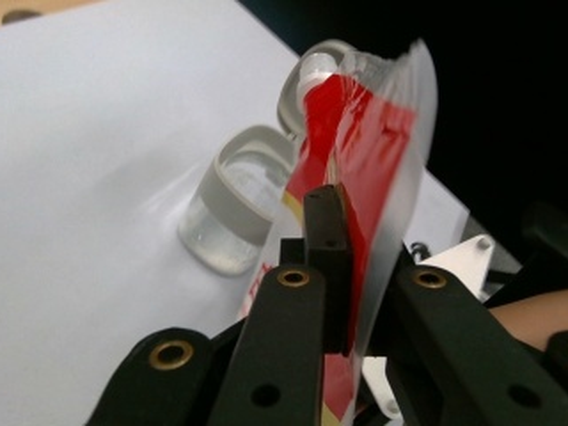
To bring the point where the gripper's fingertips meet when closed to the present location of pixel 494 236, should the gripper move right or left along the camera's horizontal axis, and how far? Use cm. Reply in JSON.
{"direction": "right", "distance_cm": 77.2}

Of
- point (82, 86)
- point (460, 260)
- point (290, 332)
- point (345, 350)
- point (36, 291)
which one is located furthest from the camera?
point (82, 86)

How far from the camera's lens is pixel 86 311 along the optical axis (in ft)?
0.889

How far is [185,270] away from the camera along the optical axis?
31.8 cm

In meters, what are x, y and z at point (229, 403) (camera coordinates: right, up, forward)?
(-0.007, -0.024, 0.049)

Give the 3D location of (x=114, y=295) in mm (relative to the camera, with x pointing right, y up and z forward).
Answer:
(-123, -60, 284)

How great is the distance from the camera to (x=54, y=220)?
0.291 metres

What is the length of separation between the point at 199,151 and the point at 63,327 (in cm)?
19.5

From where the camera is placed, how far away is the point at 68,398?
0.243 meters

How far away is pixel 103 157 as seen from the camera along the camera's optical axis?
1.095ft

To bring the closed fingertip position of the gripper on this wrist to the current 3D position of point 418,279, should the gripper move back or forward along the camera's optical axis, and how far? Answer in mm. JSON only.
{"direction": "back", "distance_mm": 38}

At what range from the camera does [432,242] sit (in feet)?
1.573

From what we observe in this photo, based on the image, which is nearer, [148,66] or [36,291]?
[36,291]

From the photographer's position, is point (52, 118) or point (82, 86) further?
point (82, 86)

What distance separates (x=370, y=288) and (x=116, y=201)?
288 millimetres

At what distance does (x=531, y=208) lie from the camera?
474 mm

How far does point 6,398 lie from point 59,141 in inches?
7.59

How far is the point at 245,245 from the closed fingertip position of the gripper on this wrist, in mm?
178

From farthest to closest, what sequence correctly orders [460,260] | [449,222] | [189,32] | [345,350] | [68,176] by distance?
[449,222] → [189,32] → [68,176] → [460,260] → [345,350]

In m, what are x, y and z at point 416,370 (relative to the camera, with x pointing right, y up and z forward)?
(0.025, -0.029, 0.070)

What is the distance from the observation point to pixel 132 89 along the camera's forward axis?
0.382 metres

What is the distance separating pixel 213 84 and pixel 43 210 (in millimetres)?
228

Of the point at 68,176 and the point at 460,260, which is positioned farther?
the point at 68,176

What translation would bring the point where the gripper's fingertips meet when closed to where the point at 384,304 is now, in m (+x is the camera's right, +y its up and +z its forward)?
(0.007, -0.017, -0.033)

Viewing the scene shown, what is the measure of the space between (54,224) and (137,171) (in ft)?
0.265

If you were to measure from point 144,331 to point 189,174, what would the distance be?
0.147 meters

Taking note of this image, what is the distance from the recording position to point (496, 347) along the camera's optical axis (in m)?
0.056
